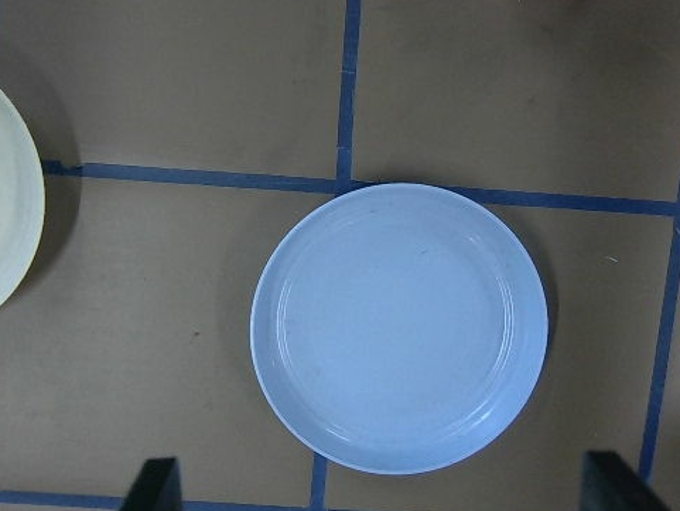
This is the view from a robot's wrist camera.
The light blue plate at (x=399, y=323) is located 30.5 centimetres from the end effector's fingertips.
